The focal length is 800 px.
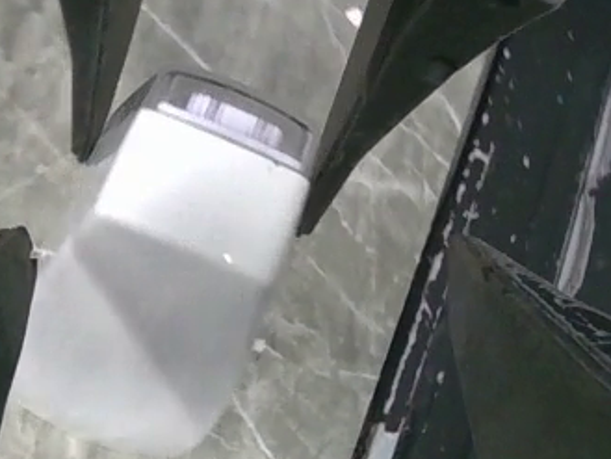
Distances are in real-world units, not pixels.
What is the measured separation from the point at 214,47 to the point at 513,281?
0.29m

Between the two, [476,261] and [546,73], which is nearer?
[476,261]

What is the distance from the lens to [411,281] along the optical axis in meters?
0.38

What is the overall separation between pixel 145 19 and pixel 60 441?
19.1 cm

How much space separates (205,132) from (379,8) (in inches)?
2.88

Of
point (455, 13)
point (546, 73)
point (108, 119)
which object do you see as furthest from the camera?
point (546, 73)

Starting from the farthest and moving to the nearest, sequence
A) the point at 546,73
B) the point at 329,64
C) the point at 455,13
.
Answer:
the point at 546,73
the point at 329,64
the point at 455,13

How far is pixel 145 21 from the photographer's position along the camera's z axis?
37.0 cm

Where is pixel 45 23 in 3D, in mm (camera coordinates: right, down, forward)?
(-120, -95, 358)

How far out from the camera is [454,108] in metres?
0.41

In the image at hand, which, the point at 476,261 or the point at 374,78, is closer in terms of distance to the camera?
the point at 476,261

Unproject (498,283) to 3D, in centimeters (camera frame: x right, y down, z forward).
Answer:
(2.8, 0.8, 11.9)

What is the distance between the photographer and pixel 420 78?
0.19m

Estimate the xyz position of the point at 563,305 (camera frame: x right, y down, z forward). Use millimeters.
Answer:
(34, 10, 110)

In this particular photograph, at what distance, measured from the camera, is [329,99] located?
0.39 m

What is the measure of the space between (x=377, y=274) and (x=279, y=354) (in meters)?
0.06

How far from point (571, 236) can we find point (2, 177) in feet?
0.89

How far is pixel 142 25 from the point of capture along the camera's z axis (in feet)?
1.21

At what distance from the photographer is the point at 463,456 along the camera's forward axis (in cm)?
36.7

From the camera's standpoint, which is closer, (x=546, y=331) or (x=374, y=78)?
(x=546, y=331)

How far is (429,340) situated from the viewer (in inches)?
14.76

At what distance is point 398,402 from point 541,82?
0.602 ft

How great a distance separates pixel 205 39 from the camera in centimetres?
37.7
